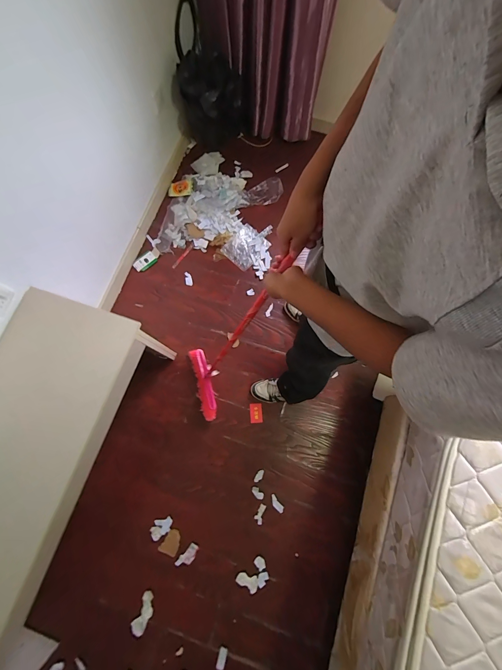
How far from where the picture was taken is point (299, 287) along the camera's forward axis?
1.564 ft

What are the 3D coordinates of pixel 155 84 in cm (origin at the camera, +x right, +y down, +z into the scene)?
(-43.1, -112.9, 128.0)

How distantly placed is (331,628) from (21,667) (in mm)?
1132

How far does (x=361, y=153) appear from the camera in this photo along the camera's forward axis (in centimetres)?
30.4

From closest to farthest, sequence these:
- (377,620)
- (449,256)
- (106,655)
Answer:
(449,256), (377,620), (106,655)

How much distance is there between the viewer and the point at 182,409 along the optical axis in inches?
51.26

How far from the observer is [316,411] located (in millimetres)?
1311

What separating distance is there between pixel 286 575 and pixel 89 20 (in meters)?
2.133

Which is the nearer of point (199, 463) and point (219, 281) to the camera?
point (199, 463)

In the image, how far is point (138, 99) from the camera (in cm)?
124.5

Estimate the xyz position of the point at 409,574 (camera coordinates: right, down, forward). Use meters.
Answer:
(0.405, 0.611, 0.725)

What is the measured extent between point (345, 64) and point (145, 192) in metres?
1.125

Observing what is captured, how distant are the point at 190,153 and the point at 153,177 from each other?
28.6 cm

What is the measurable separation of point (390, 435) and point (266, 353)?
622 mm

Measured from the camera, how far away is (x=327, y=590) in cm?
110.9

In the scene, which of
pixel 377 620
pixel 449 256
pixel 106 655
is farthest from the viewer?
pixel 106 655

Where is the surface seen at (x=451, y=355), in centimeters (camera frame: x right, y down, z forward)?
(18.5, 1.9, 26.2)

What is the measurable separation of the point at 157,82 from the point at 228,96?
34.0cm

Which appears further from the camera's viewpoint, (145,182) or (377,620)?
(145,182)

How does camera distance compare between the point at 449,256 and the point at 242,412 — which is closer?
the point at 449,256

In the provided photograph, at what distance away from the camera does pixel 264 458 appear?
1.273m

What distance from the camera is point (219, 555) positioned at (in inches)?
46.81

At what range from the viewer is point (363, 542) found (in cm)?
99.5
